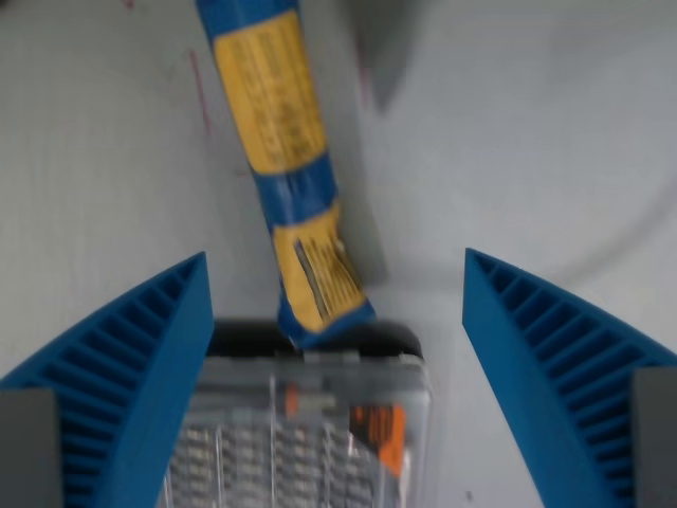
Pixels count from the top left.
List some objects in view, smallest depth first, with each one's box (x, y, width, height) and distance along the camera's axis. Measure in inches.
- blue and yellow tube: [197, 0, 177, 348]; 8.5 in
- clear plastic case: [159, 355, 272, 153]; 11.8 in

